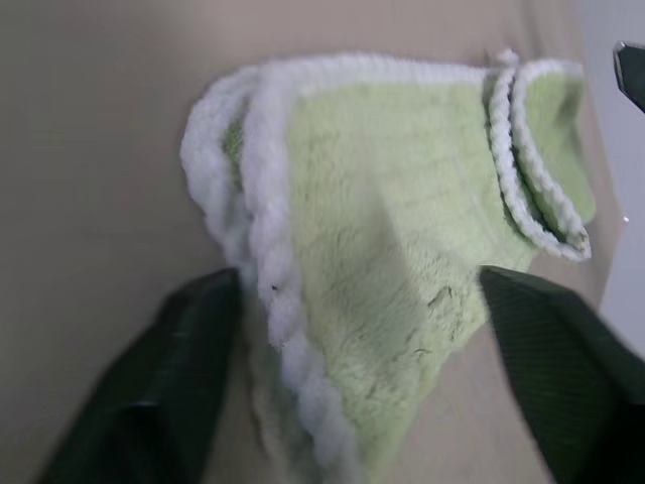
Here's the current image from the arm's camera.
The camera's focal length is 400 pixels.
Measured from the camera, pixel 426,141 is 5.8 inches away.
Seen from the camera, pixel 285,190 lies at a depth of 3.4 inches.
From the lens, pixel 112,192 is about 3.0 inches away.
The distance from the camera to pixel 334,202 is 4.1 inches.
